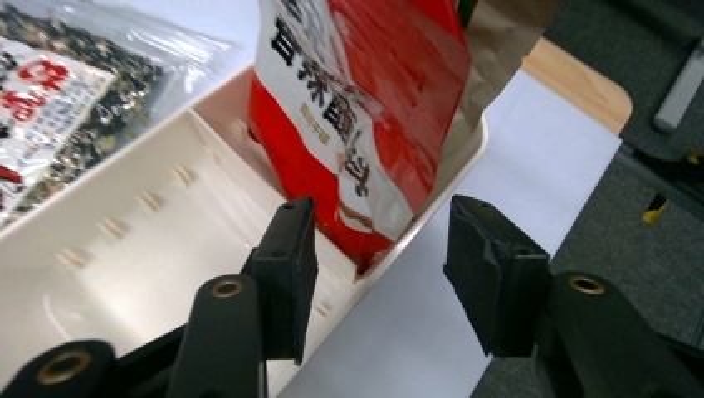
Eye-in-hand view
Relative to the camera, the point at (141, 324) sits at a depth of 206 mm.
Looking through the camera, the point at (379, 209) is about 147 mm away.
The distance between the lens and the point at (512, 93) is 307 mm.
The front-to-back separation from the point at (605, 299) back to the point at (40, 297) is 134 mm.
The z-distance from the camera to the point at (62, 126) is 233 mm.
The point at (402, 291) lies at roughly 235 mm from the camera.
